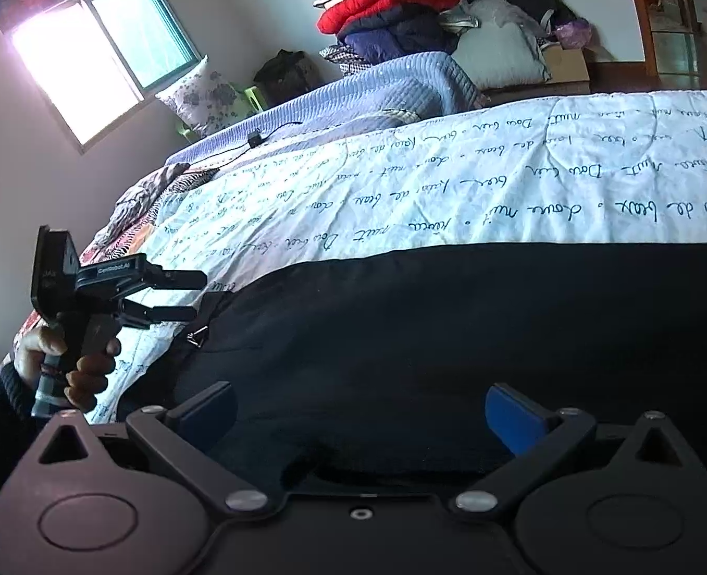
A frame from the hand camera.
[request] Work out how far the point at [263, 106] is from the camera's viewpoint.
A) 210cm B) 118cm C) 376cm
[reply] A) 210cm
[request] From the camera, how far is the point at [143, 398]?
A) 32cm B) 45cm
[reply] A) 32cm
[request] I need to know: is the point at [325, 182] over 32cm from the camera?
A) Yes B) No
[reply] A) Yes
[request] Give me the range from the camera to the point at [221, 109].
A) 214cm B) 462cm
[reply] A) 214cm
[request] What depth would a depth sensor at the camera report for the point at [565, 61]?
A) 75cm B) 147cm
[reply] B) 147cm
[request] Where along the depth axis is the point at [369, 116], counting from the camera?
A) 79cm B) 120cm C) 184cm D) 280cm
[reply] A) 79cm
